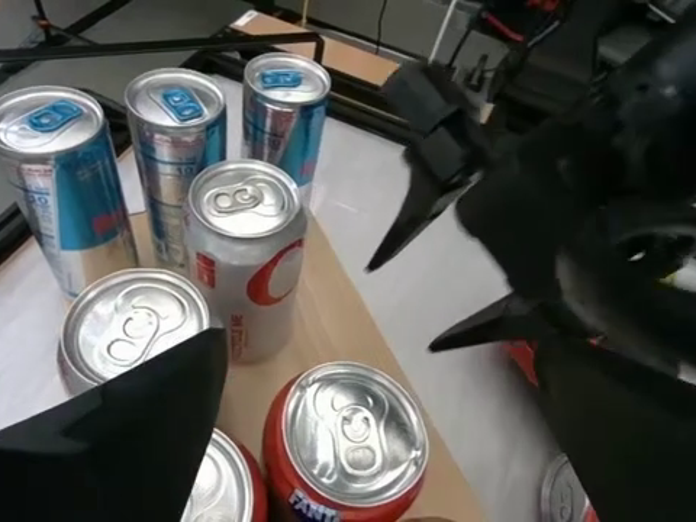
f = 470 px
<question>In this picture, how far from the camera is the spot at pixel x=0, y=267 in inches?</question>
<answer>14.0 inches.</answer>
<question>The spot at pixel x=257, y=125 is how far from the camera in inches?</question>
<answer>11.1 inches.</answer>
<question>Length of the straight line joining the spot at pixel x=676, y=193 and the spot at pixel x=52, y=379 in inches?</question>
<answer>14.4 inches.</answer>
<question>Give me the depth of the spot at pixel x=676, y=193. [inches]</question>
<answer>6.5 inches.</answer>
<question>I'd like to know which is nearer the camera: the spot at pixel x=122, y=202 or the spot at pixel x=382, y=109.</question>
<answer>The spot at pixel x=122, y=202.</answer>
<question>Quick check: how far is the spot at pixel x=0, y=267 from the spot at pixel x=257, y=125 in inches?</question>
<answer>9.7 inches.</answer>
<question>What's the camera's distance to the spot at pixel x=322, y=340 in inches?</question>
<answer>12.9 inches.</answer>
